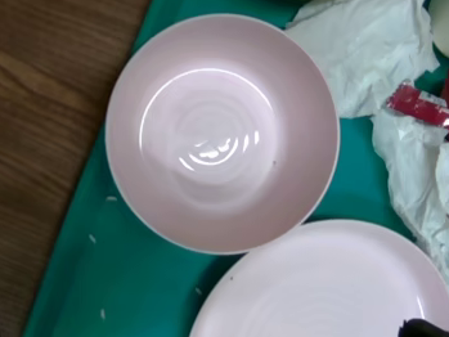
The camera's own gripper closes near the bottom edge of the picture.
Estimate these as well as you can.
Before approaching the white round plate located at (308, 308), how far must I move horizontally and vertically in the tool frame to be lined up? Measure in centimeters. 7 centimetres right and 12 centimetres down
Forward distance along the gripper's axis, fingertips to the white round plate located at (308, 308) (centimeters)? 14 centimetres
